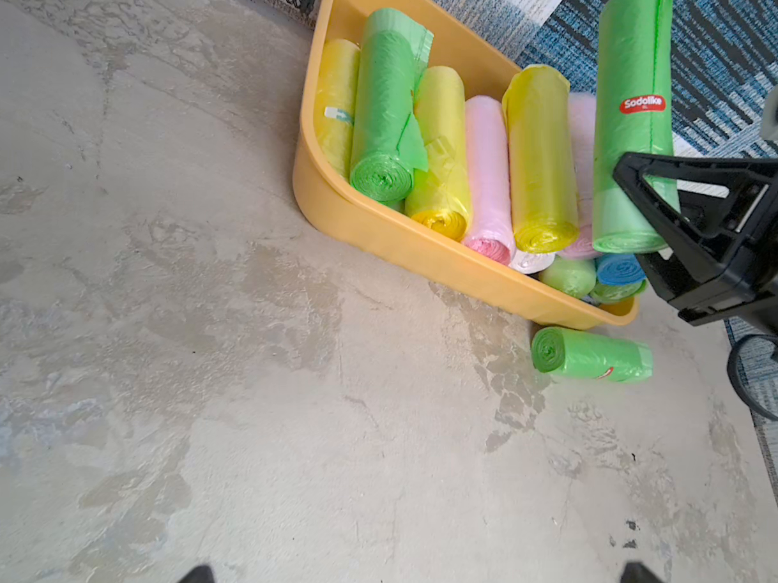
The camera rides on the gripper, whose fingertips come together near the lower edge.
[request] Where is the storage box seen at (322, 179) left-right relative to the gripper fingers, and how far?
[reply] 61 mm to the left or so.
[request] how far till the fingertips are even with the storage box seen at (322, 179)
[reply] 220 mm along the approach axis.
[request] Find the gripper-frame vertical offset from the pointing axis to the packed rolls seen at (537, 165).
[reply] It's 52 mm up.
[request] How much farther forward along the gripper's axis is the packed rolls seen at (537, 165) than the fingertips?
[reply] Close to 279 mm.
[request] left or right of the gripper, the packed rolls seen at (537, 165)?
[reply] Right, no doubt.
